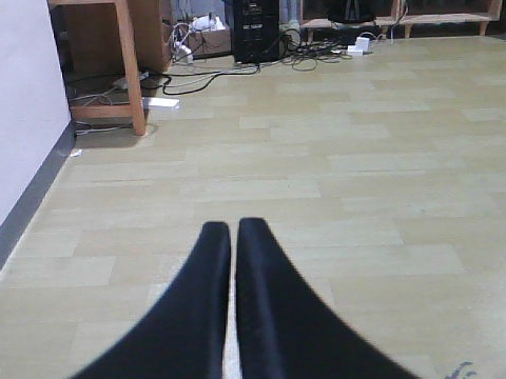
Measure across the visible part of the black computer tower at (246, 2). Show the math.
True span ≈ 27.7 cm
Edge pixels: (227, 2), (278, 2)
Span in the image = 278 - 227 = 51 px
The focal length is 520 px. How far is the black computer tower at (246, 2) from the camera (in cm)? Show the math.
Distance = focal length × true span / span in the image = 520 × 27.7 / 51 = 282.4 cm
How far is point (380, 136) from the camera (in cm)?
209.9
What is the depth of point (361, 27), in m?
3.220
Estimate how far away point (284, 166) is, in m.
1.921
